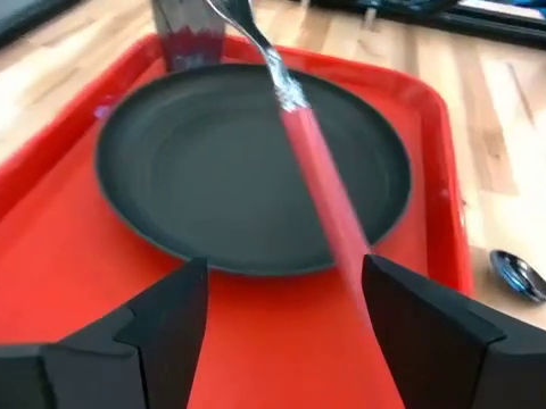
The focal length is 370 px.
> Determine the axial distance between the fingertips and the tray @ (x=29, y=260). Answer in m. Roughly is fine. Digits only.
0.13
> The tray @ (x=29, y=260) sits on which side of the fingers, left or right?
left
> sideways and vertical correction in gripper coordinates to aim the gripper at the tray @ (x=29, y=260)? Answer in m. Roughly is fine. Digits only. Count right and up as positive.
-0.16, -0.06
